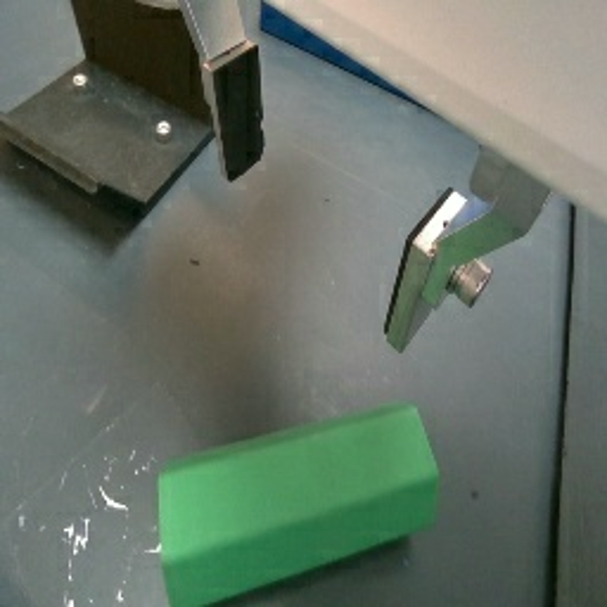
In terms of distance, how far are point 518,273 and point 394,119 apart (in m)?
0.14

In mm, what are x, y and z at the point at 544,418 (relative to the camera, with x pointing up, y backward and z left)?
(-45, -193, -130)

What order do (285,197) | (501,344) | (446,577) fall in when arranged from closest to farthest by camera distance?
(446,577), (501,344), (285,197)

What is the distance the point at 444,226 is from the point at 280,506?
86 millimetres

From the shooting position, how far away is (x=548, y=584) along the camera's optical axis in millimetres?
157

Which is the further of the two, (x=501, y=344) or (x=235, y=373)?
(x=501, y=344)

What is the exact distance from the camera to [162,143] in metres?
0.25

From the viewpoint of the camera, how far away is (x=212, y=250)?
22.2 centimetres

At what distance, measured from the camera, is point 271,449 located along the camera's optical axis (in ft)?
0.44

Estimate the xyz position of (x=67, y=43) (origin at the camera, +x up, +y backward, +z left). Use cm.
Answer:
(16.2, -30.5, 19.1)

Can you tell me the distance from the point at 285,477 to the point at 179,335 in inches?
3.62

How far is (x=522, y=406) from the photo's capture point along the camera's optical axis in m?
0.20

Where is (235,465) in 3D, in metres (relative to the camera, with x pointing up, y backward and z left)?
(-0.043, -0.131, 0.022)

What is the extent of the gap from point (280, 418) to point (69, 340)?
0.364 feet

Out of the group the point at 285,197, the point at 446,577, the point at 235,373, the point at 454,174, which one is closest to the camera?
the point at 446,577

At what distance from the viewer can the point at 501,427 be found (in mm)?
188

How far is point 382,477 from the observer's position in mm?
134

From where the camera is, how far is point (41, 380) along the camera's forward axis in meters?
0.17

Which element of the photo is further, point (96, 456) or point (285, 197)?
point (285, 197)

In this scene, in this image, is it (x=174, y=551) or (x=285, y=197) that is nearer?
(x=174, y=551)

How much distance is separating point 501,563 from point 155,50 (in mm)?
296

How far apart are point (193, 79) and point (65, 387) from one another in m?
0.17

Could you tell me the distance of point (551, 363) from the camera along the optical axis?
8.22 inches
